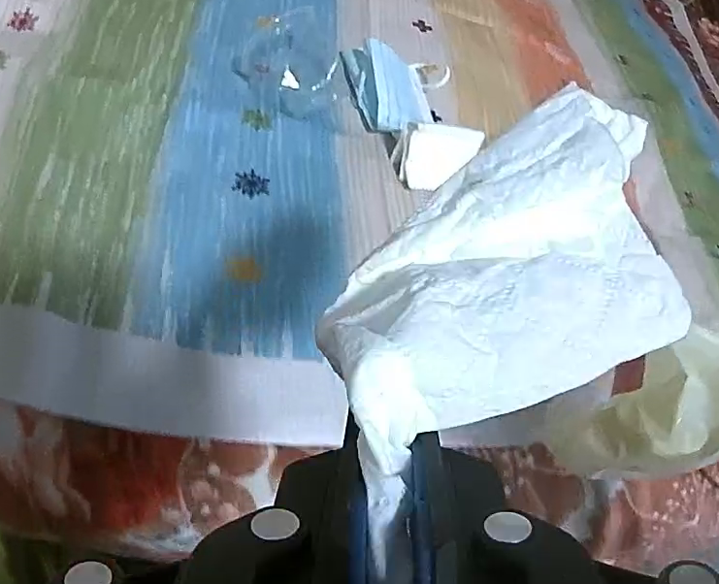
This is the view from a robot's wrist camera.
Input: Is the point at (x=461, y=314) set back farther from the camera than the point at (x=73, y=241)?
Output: No
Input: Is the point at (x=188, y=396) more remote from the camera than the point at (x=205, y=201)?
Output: No
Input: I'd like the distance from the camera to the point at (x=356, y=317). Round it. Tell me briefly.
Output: Roughly 0.13 meters.
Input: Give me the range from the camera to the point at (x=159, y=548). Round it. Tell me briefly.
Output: 0.28 meters, roughly.
